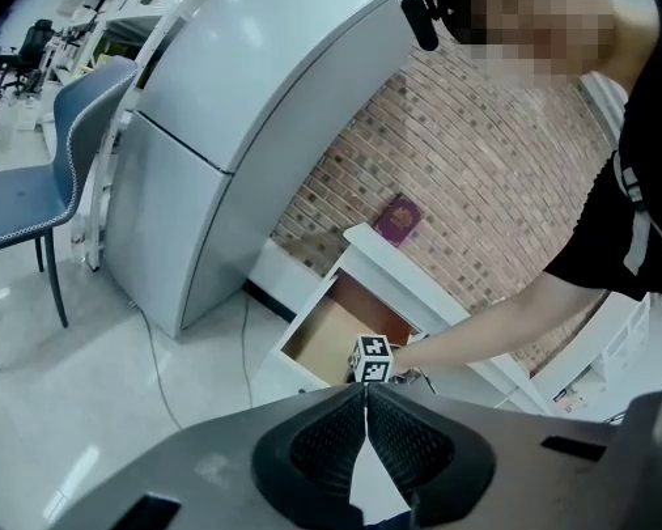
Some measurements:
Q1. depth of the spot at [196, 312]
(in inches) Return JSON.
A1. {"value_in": 29.4}

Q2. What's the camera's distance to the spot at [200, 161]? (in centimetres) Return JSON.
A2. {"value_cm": 42.9}

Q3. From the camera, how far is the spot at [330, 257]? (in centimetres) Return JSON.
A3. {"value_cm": 105.5}

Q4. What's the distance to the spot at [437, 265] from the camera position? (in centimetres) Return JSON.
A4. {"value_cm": 94.8}

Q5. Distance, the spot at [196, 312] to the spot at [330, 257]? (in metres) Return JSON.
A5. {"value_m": 0.675}

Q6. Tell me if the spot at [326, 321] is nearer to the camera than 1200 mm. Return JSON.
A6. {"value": true}

